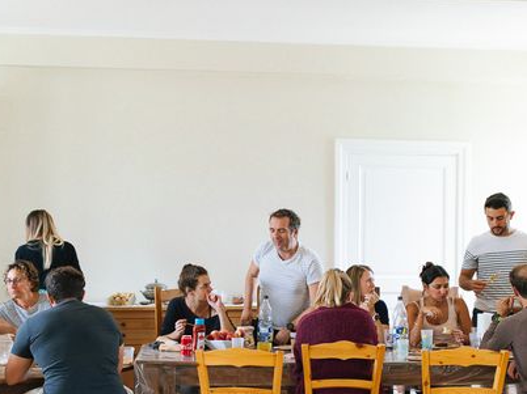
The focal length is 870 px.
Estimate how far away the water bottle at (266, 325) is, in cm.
517.8
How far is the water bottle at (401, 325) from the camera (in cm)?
497.7
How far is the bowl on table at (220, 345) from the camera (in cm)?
483.2
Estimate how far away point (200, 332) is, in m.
4.85
